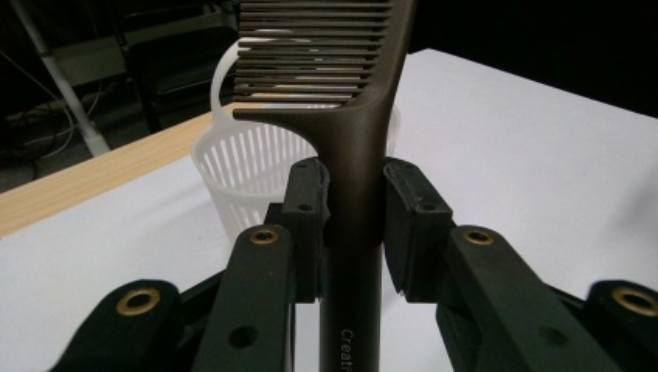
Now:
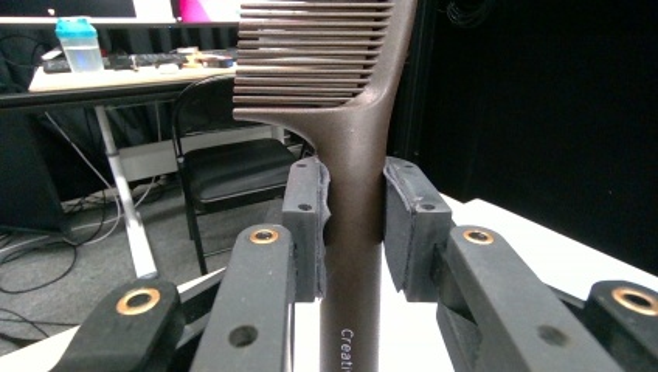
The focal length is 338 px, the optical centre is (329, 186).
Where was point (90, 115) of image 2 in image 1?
[4, 8]
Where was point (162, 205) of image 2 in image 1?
[117, 113]
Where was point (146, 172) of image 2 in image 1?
[91, 75]
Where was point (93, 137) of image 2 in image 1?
[16, 35]
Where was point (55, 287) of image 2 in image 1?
hidden
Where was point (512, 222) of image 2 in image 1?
[462, 64]
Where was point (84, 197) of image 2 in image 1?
[27, 111]
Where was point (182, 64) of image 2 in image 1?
out of view
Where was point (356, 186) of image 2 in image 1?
moved
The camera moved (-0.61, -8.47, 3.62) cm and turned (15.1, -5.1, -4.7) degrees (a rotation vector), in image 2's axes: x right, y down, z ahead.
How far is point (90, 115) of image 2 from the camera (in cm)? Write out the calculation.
In image 1: (4, 8)
Lens distortion: small
Corrected for the turn = (4, 8) rotated by (-15.1, 5.1, 4.7) degrees = (94, 98)
Parallax in y = 98 - 115 = -17 px
Pixels from centre = 98 - 186 = -88 px
Depth = (focal length × move down - pixels from centre × move ahead) / parallax = (338 × (-8.47) - (-88) × 3.62) / (-17) = (-2862.86 - (-318.56)) / (-17) = -2544.3 / (-17) = 149.7 cm
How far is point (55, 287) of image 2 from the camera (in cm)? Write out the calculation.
In image 1: hidden, so can't triangulate
Estimated depth ≈ 124.3 cm
